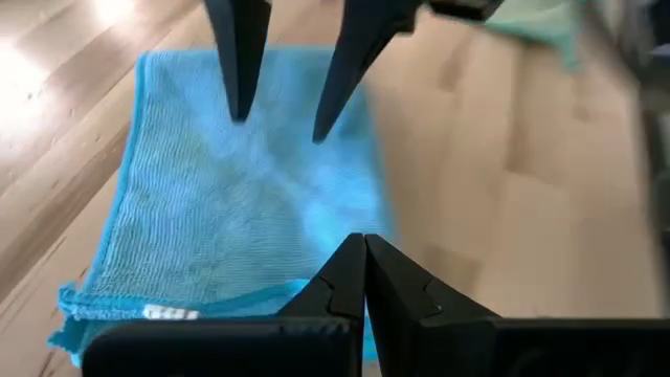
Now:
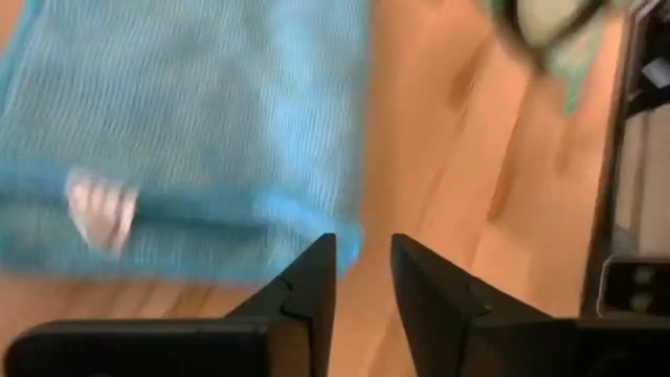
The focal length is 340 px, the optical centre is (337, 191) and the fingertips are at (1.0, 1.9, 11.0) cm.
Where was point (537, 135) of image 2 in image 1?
[543, 95]
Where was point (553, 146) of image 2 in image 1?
[565, 98]
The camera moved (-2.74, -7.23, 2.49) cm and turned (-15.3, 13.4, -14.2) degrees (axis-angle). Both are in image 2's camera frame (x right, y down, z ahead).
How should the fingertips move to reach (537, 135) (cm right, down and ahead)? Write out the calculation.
In image 1: (543, 95)
Lens distortion: small
With the camera's turn undone = (543, 95) rotated by (15.3, -13.4, 14.2) degrees = (487, 51)
Parallax in y = 51 − 135 = -84 px
Pixels from centre = 51 − 191 = -140 px
Depth = (focal length × move down − pixels from centre × move ahead) / parallax = (340 × (-7.23) − (-140) × 2.49) / (-84) = (-2458.2 − (-348.6)) / (-84) = -2109.6 / (-84) = 25.1 cm
Right of the camera ≈ 14.9 cm
Down from the camera ≈ -4.2 cm
From the fingertips = (right, down, depth) − fingertips = (14.9, -4.2, 25.1) − (1.0, 1.9, 11.0) = (13.9, -6.1, 14.1) cm
If I closed now, would that point be between the fingertips? no
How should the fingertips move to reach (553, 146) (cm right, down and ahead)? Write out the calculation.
In image 1: (565, 98)
Lens distortion: small
With the camera's turn undone = (565, 98) rotated by (15.3, -13.4, 14.2) degrees = (503, 61)
Parallax in y = 61 − 146 = -85 px
Pixels from centre = 61 − 191 = -130 px
Depth = (focal length × move down − pixels from centre × move ahead) / parallax = (340 × (-7.23) − (-130) × 2.49) / (-85) = (-2458.2 − (-323.7)) / (-85) = -2134.5 / (-85) = 25.1 cm
Right of the camera ≈ 16.1 cm
Down from the camera ≈ -3.4 cm
From the fingertips = (right, down, depth) − fingertips = (16.1, -3.4, 25.1) − (1.0, 1.9, 11.0) = (15.1, -5.3, 14.1) cm
If I closed now, would that point be between the fingertips? no
